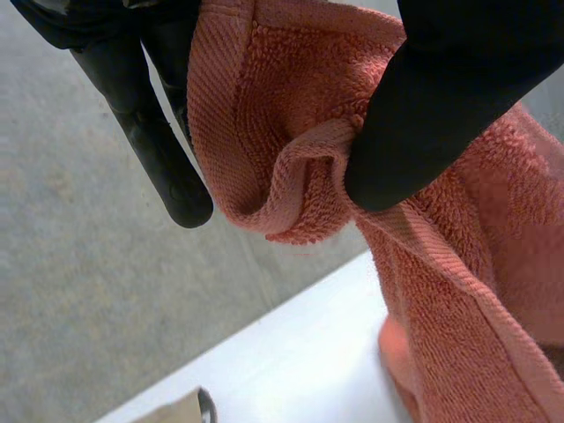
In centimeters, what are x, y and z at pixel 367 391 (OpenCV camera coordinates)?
(10.7, 22.3, 43.2)

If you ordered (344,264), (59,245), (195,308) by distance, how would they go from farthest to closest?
(344,264) > (195,308) > (59,245)

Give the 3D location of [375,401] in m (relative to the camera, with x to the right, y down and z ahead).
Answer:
(0.112, 0.225, 0.414)

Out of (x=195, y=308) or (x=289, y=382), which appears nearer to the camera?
(x=289, y=382)

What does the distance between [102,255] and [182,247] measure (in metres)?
0.140

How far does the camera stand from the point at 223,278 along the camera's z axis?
0.710 m

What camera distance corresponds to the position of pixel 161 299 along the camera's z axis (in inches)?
25.96

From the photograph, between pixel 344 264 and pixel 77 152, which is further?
pixel 344 264

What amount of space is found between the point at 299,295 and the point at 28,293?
0.504 metres

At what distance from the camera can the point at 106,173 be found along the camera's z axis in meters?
0.611

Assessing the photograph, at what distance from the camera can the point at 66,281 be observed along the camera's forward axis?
1.939 feet

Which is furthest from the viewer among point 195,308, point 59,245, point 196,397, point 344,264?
point 344,264

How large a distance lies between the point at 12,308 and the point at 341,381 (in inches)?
21.05

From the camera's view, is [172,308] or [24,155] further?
[172,308]

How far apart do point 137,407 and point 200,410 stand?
0.215m

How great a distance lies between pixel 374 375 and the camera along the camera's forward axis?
17.83 inches

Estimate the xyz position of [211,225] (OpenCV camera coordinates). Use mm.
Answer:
(-144, 21, 695)

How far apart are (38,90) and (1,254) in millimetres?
274

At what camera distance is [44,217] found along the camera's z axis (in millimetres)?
574

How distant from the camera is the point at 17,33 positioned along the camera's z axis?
1.806 feet

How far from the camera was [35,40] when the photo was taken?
22.08 inches

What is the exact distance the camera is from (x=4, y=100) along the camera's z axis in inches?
21.52

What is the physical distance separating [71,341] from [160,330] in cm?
14.8
